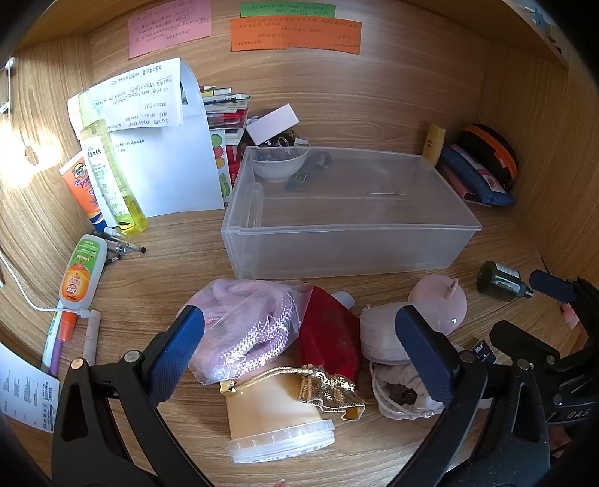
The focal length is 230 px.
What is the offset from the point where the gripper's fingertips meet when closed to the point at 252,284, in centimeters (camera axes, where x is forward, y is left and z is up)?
(2.7, 3.2, 0.6)

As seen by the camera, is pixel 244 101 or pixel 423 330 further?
pixel 244 101

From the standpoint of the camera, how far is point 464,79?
295 millimetres

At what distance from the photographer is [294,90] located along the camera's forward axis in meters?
0.320

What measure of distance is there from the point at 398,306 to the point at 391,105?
37.3cm

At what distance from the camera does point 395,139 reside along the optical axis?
40.7cm

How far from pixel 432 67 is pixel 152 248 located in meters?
0.563

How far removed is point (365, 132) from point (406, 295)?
31.6 centimetres

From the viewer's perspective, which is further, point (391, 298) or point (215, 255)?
point (215, 255)

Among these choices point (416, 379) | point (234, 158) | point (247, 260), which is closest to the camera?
point (416, 379)

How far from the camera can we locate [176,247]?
0.260 m

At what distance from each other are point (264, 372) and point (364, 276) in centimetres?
15.5

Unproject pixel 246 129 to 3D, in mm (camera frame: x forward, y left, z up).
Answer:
(292, 76, 162)

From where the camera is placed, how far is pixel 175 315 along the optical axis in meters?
0.198

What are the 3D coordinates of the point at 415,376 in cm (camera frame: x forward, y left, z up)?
(11.7, -7.5, -8.6)

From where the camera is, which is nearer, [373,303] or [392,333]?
[392,333]

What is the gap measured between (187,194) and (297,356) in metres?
0.258

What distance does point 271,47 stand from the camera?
256 millimetres

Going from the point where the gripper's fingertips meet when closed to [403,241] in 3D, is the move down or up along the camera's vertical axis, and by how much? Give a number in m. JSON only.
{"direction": "up", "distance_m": 0.036}

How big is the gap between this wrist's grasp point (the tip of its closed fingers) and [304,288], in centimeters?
2.9

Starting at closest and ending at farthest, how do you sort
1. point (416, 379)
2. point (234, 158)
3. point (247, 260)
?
point (416, 379), point (247, 260), point (234, 158)

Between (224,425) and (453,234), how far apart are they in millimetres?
269

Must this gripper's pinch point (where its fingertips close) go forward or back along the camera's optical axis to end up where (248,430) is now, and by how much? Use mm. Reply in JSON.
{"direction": "back", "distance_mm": 39}

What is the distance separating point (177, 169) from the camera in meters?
0.256

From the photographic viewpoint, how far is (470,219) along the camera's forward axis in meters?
0.202

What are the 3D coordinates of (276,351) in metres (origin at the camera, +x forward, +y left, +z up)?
(0.125, 0.014, -0.063)

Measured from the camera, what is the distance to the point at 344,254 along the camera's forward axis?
0.211 meters
